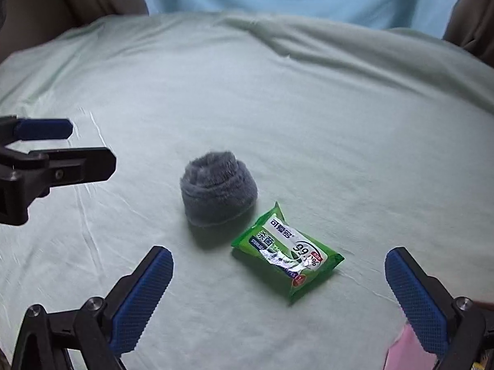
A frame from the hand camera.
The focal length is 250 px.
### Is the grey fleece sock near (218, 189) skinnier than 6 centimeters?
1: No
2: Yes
1

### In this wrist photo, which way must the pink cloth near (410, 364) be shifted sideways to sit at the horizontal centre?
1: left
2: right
1

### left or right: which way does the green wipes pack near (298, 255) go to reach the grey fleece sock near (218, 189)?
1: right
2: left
2

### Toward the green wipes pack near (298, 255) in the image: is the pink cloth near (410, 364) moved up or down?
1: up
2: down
1

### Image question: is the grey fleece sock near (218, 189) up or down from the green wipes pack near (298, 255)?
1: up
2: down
1

